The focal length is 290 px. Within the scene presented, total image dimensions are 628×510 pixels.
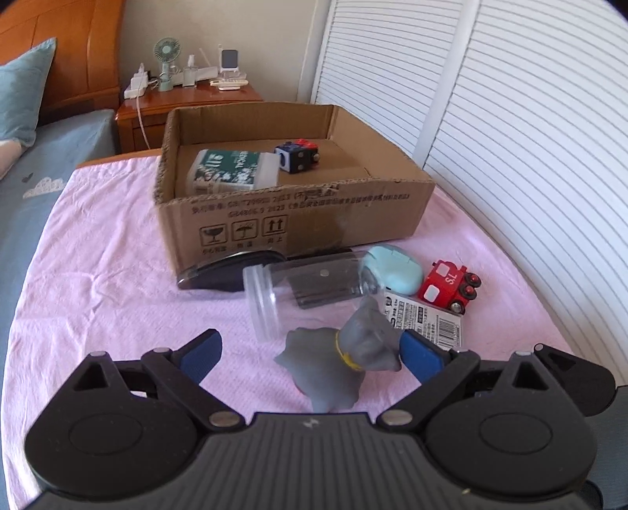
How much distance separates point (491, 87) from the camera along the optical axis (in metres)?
0.43

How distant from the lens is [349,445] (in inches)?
2.00

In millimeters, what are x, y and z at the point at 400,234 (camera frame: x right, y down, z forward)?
(95, -32, 300)

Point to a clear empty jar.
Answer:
(306, 292)

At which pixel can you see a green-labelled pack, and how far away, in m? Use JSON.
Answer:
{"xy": [232, 171], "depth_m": 0.247}

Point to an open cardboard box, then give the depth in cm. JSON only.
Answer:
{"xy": [298, 220], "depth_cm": 23.2}

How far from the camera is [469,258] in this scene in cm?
31.6

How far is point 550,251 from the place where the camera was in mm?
405

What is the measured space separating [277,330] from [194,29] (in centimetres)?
122.8

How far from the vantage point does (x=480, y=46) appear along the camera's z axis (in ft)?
1.35

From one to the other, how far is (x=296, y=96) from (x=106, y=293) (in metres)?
1.32

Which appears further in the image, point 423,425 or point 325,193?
point 325,193

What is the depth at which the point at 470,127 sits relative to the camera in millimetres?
517

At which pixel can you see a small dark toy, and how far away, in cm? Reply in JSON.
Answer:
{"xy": [296, 155], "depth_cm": 32.6}

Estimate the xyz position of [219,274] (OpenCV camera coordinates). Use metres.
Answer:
(-0.068, 0.008, 0.210)

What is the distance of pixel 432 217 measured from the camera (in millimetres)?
363

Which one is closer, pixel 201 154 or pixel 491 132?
pixel 201 154

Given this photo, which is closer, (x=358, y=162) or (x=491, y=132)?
(x=358, y=162)

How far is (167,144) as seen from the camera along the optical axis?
0.808 ft

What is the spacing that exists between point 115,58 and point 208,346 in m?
1.08

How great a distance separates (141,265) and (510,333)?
14.32 inches
